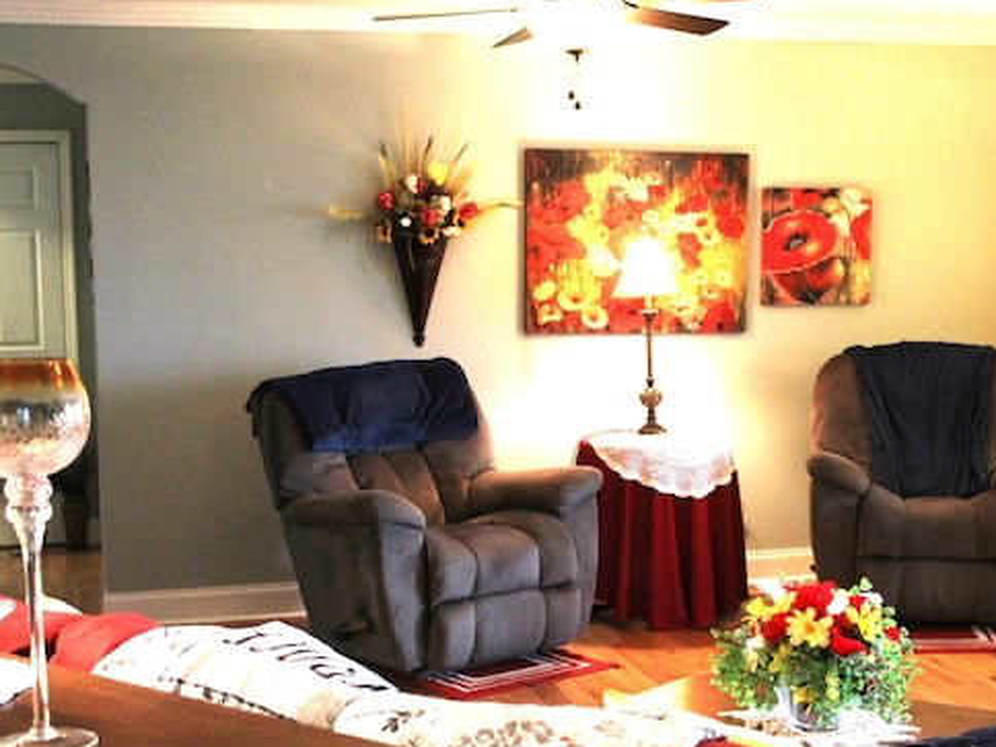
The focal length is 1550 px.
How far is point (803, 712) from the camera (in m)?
3.076
